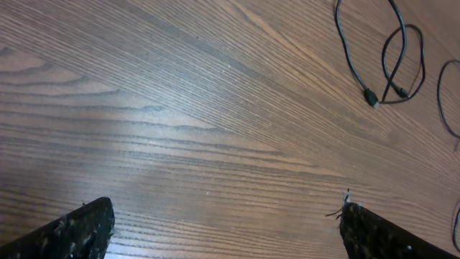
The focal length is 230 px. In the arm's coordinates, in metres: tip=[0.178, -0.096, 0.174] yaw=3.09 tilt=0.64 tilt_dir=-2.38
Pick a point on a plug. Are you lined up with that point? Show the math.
Plug: pixel (371, 97)
Where the gripper would land if lowered straight down: (153, 158)
Gap right in the picture ~ 0.371 m
Gap up in the picture ~ 0.092 m
Picture right, in the arm's axes = (cos(yaw), sin(yaw)) = (cos(3.09), sin(3.09)) = (-0.999, 0.052)
Picture up, in the arm's axes = (-sin(yaw), cos(yaw)) = (-0.052, -0.999)
Move = gap right * picture right + gap up * picture up = 0.371 * (-0.999, 0.052) + 0.092 * (-0.052, -0.999) = (-0.375, -0.073) m
Target = tip + move = (0.178, -0.096) + (-0.375, -0.073) = (-0.197, -0.169) m
Distance to move = sqrt((-0.375)**2 + (-0.073)**2) = 0.382 m
Lined up (within 0.02 m)? 0.382 >= 0.02, so no
